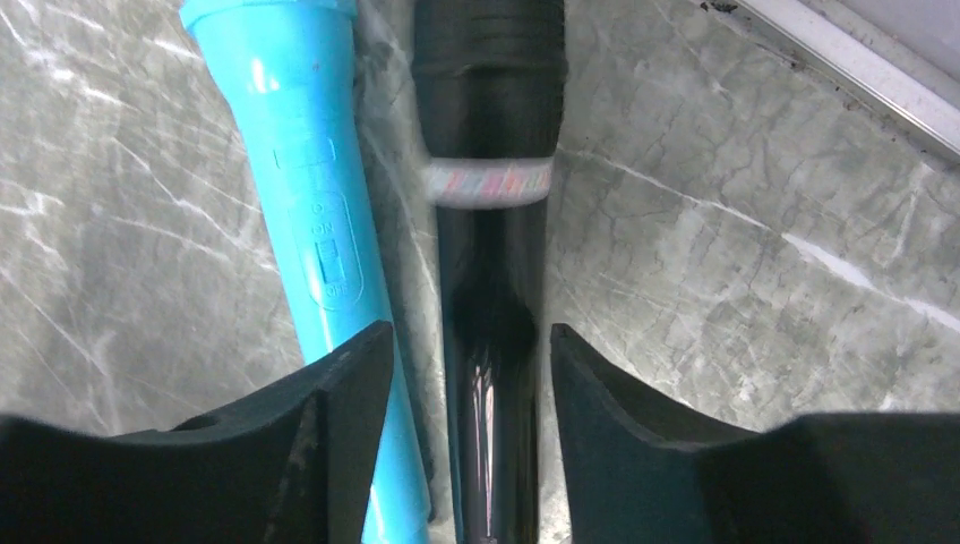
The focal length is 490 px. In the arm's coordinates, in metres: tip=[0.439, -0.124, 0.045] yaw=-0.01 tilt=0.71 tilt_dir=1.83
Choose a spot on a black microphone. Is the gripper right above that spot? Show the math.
Black microphone: at (489, 227)
Spot straight below the gripper: (469, 331)
Error right in the image: about 0.008 m
Error up in the image: about 0.033 m
Image right, in the arm's axes = (cos(yaw), sin(yaw)) = (cos(-0.01), sin(-0.01)) = (1.000, -0.010)
Image up, in the arm's axes = (-sin(yaw), cos(yaw)) = (0.010, 1.000)
Move = error right * image right + error up * image up = 0.008 * (1.000, -0.010) + 0.033 * (0.010, 1.000) = (0.008, 0.033) m
New position = tip + move = (0.439, -0.124) + (0.008, 0.033) = (0.447, -0.091) m
Length of the move = sqrt(0.008^2 + 0.033^2) = 0.034 m
Lined up (within 0.02 m)? 0.034 >= 0.02, so no
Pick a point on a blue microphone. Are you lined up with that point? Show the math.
Blue microphone: at (307, 193)
Spot straight below the gripper: (469, 331)
Error right in the image: about -0.051 m
Error up in the image: about 0.041 m
Image right, in the arm's axes = (cos(yaw), sin(yaw)) = (cos(-0.01), sin(-0.01)) = (1.000, -0.010)
Image up, in the arm's axes = (-sin(yaw), cos(yaw)) = (0.010, 1.000)
Move = error right * image right + error up * image up = -0.051 * (1.000, -0.010) + 0.041 * (0.010, 1.000) = (-0.051, 0.042) m
New position = tip + move = (0.439, -0.124) + (-0.051, 0.042) = (0.388, -0.082) m
Length of the move = sqrt((-0.051)^2 + 0.042^2) = 0.066 m
Lined up (within 0.02 m)? 0.066 >= 0.02, so no
